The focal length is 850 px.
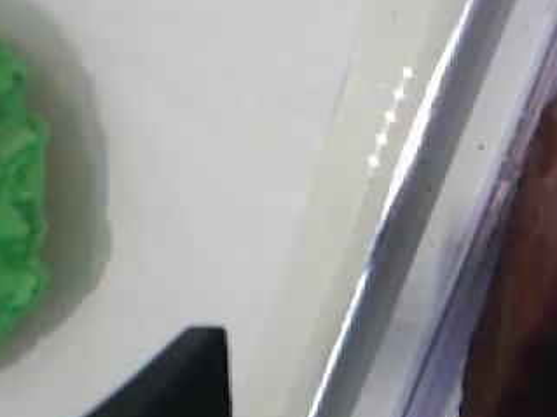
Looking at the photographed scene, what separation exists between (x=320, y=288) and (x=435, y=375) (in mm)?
39

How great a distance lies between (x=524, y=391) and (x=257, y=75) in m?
0.124

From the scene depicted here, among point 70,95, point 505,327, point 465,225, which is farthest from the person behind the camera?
point 70,95

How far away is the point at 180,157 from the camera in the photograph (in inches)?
9.16

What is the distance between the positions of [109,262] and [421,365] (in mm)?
90

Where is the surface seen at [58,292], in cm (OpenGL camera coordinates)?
(-6.0, -2.3, -24.7)

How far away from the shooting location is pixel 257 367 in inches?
9.24

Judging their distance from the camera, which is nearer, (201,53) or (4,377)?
(201,53)

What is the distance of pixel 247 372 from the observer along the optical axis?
0.773 feet

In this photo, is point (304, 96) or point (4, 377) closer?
point (304, 96)

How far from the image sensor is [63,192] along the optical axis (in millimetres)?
243

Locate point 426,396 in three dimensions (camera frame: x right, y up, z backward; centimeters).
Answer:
(3.9, -5.0, -22.5)

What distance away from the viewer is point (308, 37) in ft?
0.720

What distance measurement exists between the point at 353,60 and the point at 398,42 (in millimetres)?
12

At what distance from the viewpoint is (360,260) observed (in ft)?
0.734

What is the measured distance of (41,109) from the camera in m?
0.241

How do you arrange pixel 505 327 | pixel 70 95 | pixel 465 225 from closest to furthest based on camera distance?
pixel 505 327, pixel 465 225, pixel 70 95

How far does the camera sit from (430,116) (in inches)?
8.37

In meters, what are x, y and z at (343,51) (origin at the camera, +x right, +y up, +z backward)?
(0.016, 0.040, -0.218)

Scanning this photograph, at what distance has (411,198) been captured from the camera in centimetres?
21.8

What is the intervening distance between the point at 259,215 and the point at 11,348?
3.21 inches

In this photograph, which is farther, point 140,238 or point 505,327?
point 140,238
